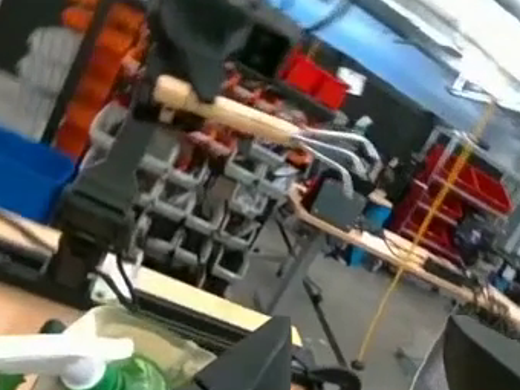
1. If tape were laid horizontally from the left edge of the picture, which would it reach only using more tape, the wooden handle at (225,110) or the bottle at (112,380)?
The wooden handle.
2. If the robot visits the wooden handle first and then the bottle at (112,380), which way does it travel between them, right or left?
Left.
3. Going from the bottom of the image toward the top, which do you get to later: the bottle at (112,380) or the wooden handle?
The wooden handle.
4. If this image loads line by line from the bottom up, which of the wooden handle or the bottle at (112,380) appears on screen first?
The bottle.
